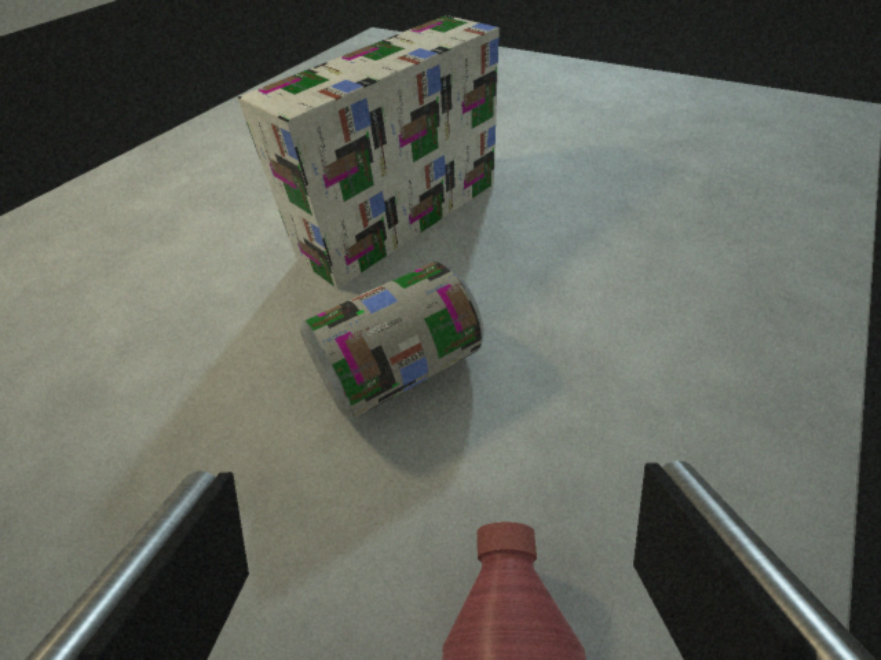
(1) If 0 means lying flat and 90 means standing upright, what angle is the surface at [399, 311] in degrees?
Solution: 18 deg
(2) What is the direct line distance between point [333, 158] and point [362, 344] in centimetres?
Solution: 15.3 centimetres
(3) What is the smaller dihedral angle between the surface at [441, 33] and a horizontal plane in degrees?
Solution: 0 deg
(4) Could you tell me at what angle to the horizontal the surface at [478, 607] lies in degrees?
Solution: 48 deg
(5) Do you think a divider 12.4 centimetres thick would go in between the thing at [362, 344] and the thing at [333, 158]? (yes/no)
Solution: no
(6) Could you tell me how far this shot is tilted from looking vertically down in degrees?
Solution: 41 deg
